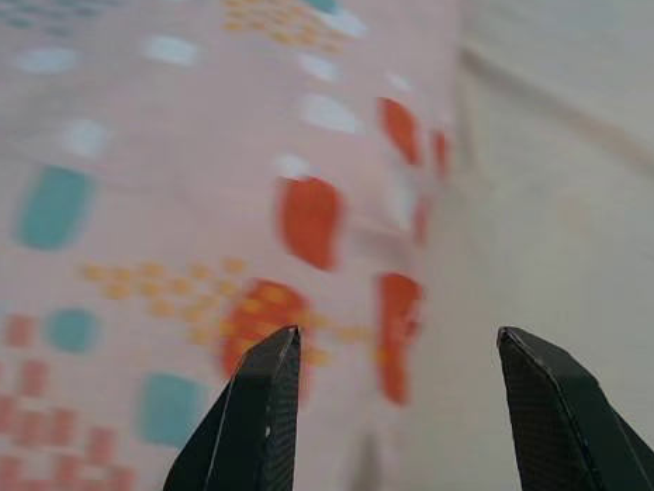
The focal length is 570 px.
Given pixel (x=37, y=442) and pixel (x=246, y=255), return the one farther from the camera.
pixel (x=246, y=255)
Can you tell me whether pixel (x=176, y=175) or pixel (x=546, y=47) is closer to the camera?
pixel (x=176, y=175)
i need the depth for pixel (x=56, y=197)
about 17.4 centimetres
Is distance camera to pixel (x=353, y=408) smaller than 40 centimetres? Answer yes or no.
yes
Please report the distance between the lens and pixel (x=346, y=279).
about 19.3 centimetres
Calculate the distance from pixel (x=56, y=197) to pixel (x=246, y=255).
about 5.9 centimetres
